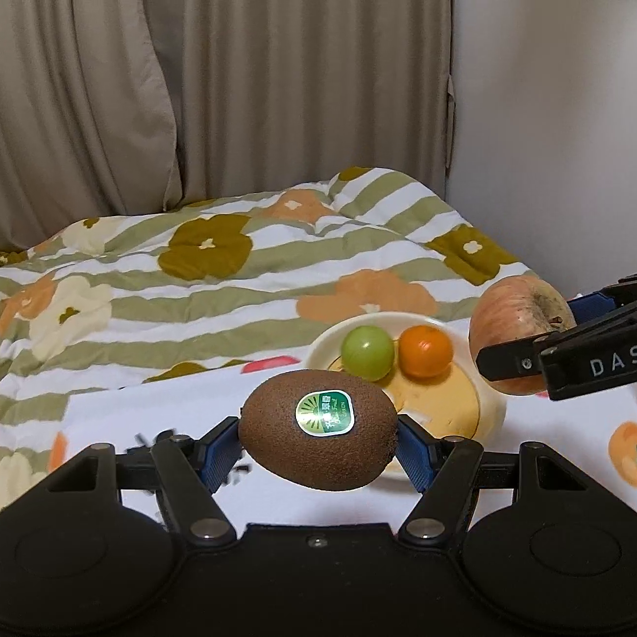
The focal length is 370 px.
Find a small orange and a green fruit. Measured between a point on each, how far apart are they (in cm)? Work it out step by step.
Small orange: at (425, 346), depth ≈ 34.9 cm
Green fruit: at (367, 348), depth ≈ 34.5 cm
Offset across the image ≈ 5.8 cm
Depth offset = 34.9 - 34.5 = 0.4 cm
Total distance = sqrt(offset across the image^2 + depth offset^2) = sqrt(5.8^2 + 0.4^2) = 5.8 cm
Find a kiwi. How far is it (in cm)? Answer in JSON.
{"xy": [321, 429], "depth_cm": 12.3}
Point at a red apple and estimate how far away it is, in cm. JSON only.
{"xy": [517, 308], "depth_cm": 17.2}
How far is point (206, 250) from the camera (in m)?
0.89
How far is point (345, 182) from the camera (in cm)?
113.5
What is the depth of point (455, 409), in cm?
33.8
